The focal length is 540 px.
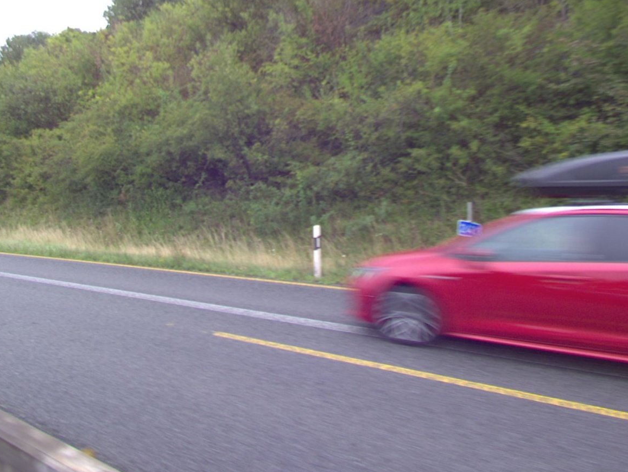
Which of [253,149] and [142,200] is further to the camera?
[142,200]

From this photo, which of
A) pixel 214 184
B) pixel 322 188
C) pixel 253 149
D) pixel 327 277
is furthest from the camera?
pixel 214 184

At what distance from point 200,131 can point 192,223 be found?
2748 millimetres

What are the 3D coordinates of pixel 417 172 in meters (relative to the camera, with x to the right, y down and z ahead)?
(2.49, -1.53, 13.68)

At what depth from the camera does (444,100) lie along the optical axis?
12756 mm

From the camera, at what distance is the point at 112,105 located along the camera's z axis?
19.9 metres

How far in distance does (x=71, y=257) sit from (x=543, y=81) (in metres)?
12.9

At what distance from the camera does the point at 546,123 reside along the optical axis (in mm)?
11470

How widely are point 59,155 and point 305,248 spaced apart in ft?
44.0

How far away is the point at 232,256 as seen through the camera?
12664mm

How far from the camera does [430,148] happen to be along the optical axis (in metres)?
13.1

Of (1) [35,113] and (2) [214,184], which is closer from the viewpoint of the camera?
(2) [214,184]

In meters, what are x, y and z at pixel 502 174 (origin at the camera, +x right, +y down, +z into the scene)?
(3.99, -1.30, 12.23)

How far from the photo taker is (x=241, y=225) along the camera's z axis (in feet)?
50.4

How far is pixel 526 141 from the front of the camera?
11.9 m

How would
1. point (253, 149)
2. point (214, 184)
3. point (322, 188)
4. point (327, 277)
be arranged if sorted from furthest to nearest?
1. point (214, 184)
2. point (253, 149)
3. point (322, 188)
4. point (327, 277)

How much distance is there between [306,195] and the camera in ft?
48.3

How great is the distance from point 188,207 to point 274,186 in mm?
3092

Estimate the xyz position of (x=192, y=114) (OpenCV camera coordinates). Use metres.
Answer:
(-3.71, -3.60, 16.06)

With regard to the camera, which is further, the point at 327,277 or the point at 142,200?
the point at 142,200

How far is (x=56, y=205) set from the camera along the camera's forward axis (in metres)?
21.8

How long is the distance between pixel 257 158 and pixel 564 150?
24.5 ft

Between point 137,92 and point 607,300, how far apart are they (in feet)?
69.8
